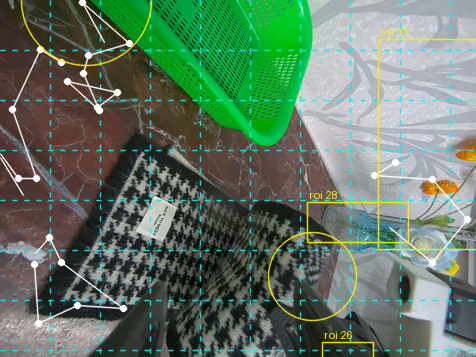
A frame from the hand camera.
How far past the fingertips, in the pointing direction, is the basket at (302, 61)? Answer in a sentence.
Depth-wise, along the approach, the basket at (302, 61) lies in front of the fingers by 334 mm.
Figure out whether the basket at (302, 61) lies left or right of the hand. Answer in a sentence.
To center on the basket at (302, 61), the arm must translate right.
